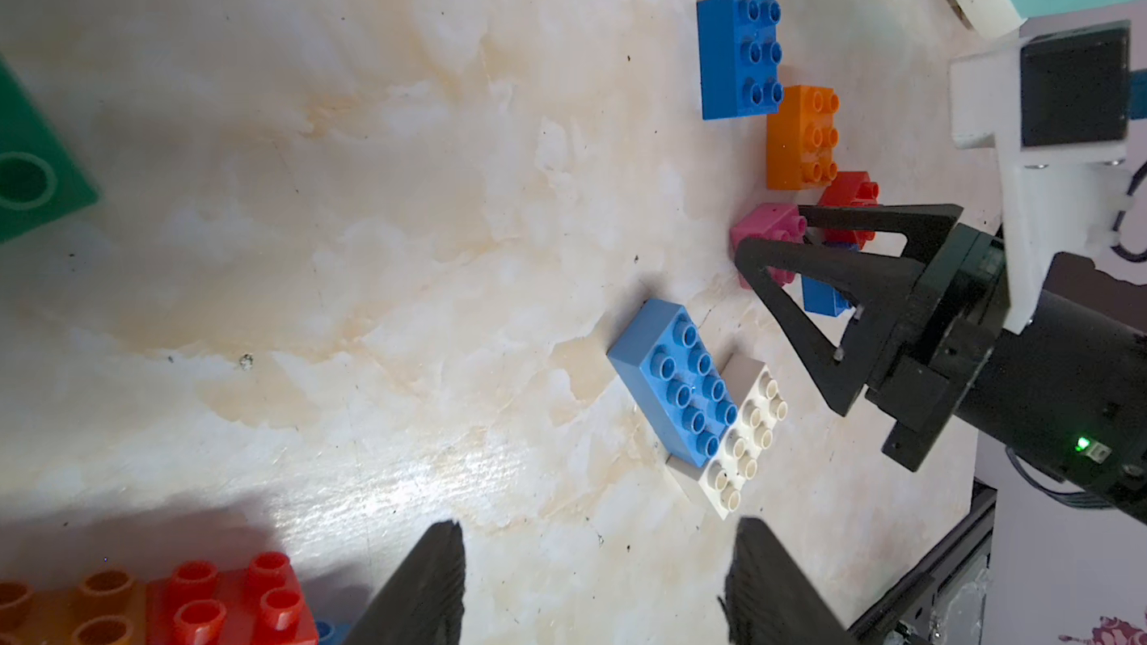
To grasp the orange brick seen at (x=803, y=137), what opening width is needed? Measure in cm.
Approximately 3.6 centimeters.
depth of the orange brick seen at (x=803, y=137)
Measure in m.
Roughly 0.268 meters from the viewpoint.
